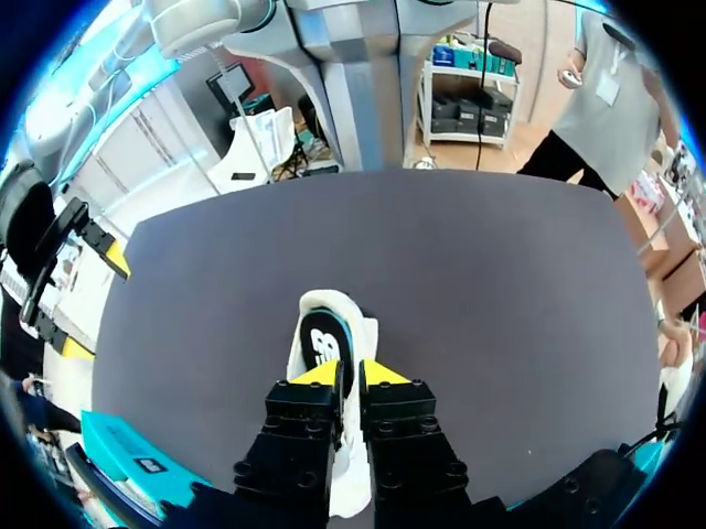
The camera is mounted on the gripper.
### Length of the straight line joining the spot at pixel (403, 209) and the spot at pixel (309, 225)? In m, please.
0.175

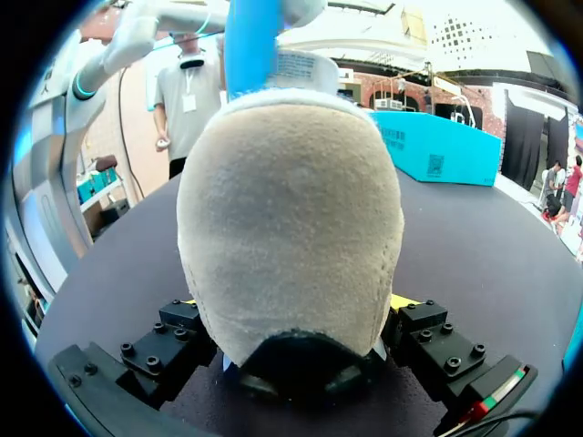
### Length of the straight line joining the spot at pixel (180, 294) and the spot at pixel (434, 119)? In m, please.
0.456

